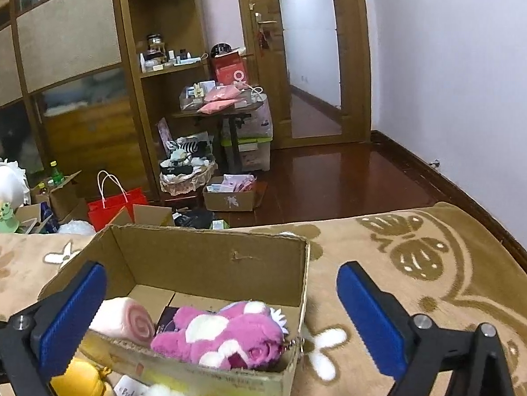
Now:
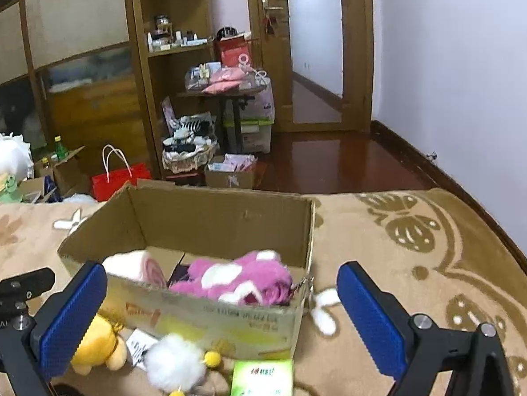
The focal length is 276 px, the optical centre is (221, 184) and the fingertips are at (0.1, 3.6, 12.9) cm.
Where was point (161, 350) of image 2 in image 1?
out of view
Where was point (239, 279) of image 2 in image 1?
[224, 336]
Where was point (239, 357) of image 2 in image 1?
out of view
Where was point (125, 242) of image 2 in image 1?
[111, 283]
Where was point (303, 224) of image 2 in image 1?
[297, 264]
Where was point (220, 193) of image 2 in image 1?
[207, 233]
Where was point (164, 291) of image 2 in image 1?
[142, 352]
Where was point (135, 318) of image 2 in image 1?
[121, 366]
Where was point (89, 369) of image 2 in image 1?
out of view
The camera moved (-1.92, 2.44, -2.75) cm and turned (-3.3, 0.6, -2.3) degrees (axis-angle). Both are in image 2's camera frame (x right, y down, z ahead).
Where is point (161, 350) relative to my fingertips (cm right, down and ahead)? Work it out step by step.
Same point in image 1: out of view, so can't triangulate
Depth ≈ 21.1 cm
Right of the camera ≈ -5.4 cm
Down from the camera ≈ 14.9 cm
From the fingertips = (right, down, depth) - fingertips = (-5.4, 14.9, 21.1) - (0.1, 3.6, 12.9) = (-5.5, 11.3, 8.2) cm
Between the fingers? no
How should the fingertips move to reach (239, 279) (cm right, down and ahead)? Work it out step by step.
Same point in image 1: (224, 336)
Lens distortion: too large to triangulate
Depth ≈ 21.6 cm
Right of the camera ≈ 1.4 cm
Down from the camera ≈ 7.8 cm
From the fingertips = (right, down, depth) - fingertips = (1.4, 7.8, 21.6) - (0.1, 3.6, 12.9) = (1.3, 4.2, 8.7) cm
Between the fingers? no
